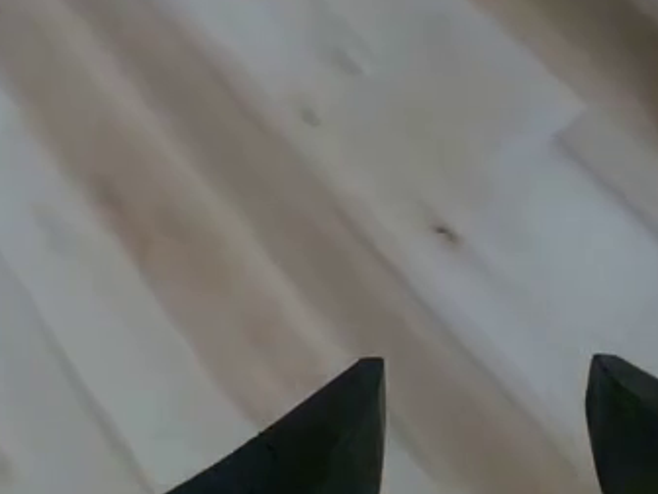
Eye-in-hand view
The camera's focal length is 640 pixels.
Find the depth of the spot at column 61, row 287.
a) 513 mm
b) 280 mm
b) 280 mm
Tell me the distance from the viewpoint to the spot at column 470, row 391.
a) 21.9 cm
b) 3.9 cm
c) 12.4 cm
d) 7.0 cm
a) 21.9 cm
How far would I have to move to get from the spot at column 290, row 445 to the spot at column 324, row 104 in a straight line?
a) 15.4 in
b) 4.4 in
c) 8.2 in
c) 8.2 in
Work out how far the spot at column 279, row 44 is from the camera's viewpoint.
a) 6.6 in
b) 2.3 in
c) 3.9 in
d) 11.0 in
d) 11.0 in
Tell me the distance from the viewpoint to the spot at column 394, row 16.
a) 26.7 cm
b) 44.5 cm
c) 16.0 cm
a) 26.7 cm
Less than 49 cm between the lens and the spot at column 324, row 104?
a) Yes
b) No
a) Yes
